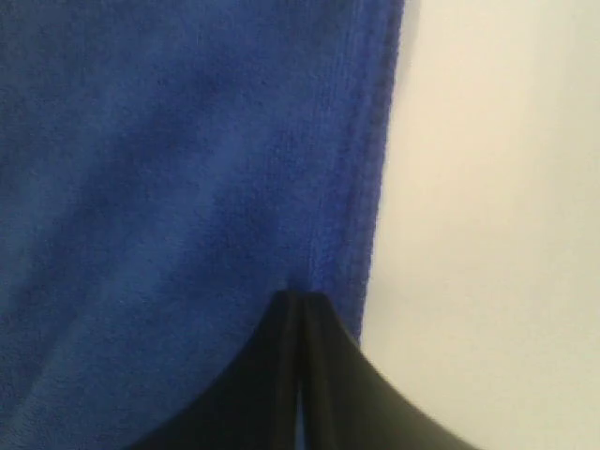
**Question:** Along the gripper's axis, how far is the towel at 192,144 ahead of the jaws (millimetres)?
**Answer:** 26 millimetres

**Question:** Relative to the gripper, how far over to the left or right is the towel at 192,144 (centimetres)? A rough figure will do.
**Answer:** 3 centimetres to the left

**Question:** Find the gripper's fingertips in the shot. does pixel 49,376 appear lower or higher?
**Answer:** lower

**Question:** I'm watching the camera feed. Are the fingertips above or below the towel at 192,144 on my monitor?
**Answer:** below

